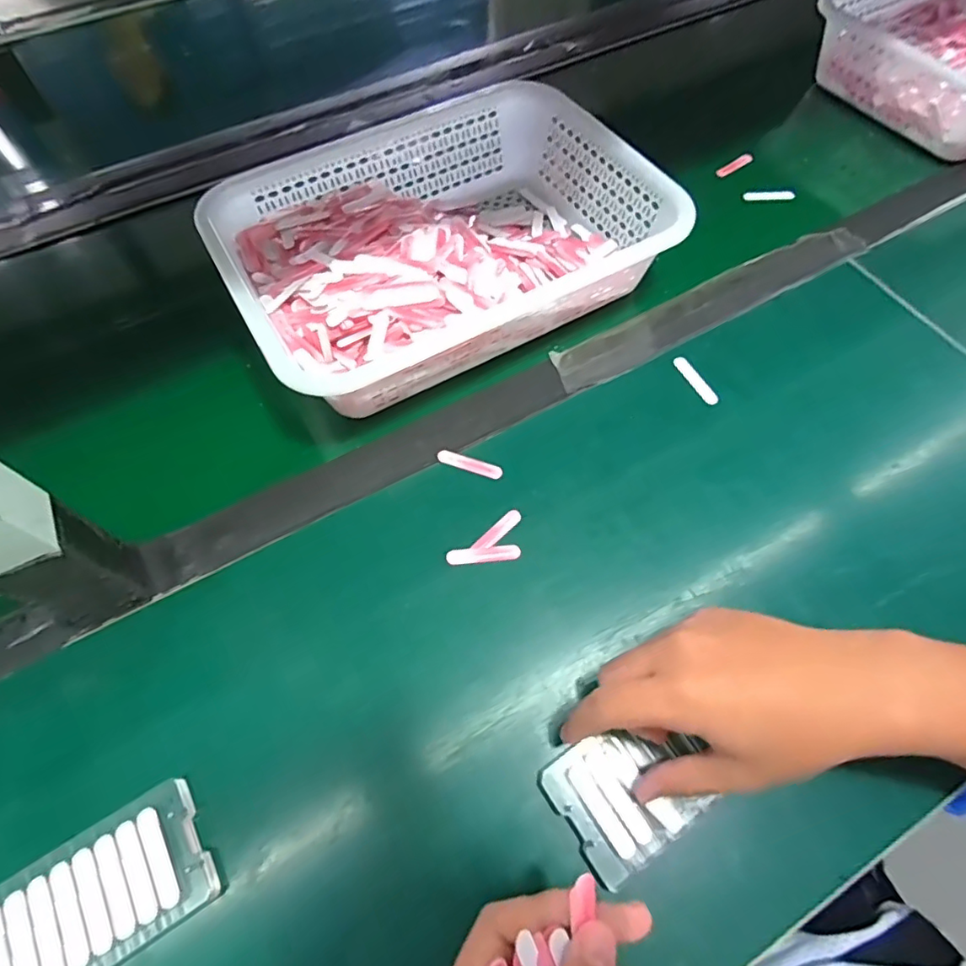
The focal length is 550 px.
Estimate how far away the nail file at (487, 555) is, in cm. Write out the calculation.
Edge pixels: (445, 558), (521, 551)
Physical size ≈ 5.4 cm
Apparent size = √((521 − 445)² + (558 − 551)²) = 76 px
Distance from the camera = focal length × physical size ÷ apparent size = 550 × 5.4 ÷ 76 = 39.1 cm
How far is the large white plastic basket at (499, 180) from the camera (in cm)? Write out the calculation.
Edge pixels: (252, 337), (644, 155)
Physical size ≈ 38.3 cm
Apparent size = √((644 − 252)² + (337 − 155)²) = 432 px
Distance from the camera = focal length × physical size ÷ apparent size = 550 × 38.3 ÷ 432 = 48.8 cm
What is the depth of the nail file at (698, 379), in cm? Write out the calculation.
Edge pixels: (675, 357), (716, 404)
Physical size ≈ 5.2 cm
Apparent size = √((716 − 675)² + (404 − 357)²) = 62 px
Distance from the camera = focal length × physical size ÷ apparent size = 550 × 5.2 ÷ 62 = 46.1 cm
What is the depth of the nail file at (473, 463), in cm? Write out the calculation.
Edge pixels: (436, 454), (502, 475)
Physical size ≈ 5.3 cm
Apparent size = √((502 − 436)² + (475 − 454)²) = 69 px
Distance from the camera = focal length × physical size ÷ apparent size = 550 × 5.3 ÷ 69 = 42.2 cm
